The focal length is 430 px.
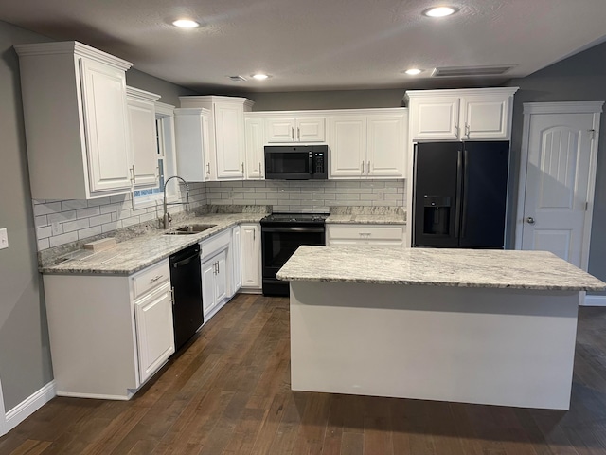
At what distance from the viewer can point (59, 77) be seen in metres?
2.58

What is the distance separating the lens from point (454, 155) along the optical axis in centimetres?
430

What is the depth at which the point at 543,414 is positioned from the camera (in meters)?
2.61

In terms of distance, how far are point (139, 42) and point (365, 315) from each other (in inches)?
93.7

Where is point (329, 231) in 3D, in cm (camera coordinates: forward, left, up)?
(479, -29, -5)

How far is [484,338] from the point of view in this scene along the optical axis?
104 inches

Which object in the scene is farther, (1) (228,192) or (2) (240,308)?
(1) (228,192)

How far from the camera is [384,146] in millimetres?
4852

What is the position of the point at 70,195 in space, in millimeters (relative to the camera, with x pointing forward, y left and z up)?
(2686, 1446, 197)

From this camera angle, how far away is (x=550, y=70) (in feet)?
14.4

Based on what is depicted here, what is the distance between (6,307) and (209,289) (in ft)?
5.89

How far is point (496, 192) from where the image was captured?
431 cm

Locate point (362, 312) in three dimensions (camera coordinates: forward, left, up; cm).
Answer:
(275, -38, -54)

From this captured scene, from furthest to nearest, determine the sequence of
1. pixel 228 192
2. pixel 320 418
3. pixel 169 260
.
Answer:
pixel 228 192 → pixel 169 260 → pixel 320 418

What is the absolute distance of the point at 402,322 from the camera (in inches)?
107

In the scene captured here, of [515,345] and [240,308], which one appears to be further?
[240,308]

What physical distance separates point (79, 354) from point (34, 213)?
37.4 inches

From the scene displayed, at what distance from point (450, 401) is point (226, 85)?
378 cm

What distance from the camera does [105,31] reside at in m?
2.71

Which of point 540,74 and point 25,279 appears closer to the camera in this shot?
point 25,279

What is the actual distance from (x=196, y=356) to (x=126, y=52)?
2.40 m

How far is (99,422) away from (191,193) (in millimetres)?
2909

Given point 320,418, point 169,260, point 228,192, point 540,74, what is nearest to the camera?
point 320,418
